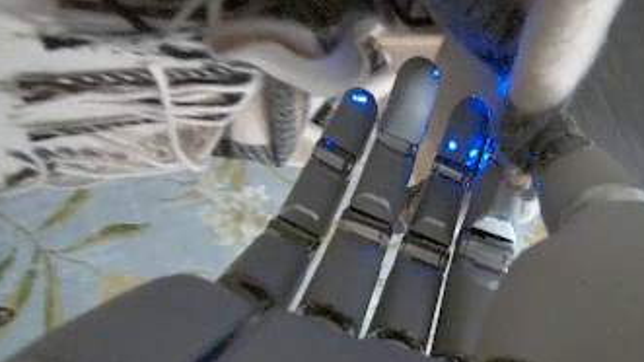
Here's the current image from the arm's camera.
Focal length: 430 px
In camera coordinates, point [106, 18] has a depth of 19 centimetres.
Measured from the camera, the closer of point [115, 209] and the fringe at [109, 86] is the fringe at [109, 86].
Of point [189, 236] and point [609, 96], the camera is closer to point [189, 236].
Point [88, 289] is at a depth of 40 centimetres.
The segment joining the fringe at [109, 86] and point [106, 18] has a length of 6 centimetres.
The distance from point [191, 121] to point [261, 193] is 21 centimetres.
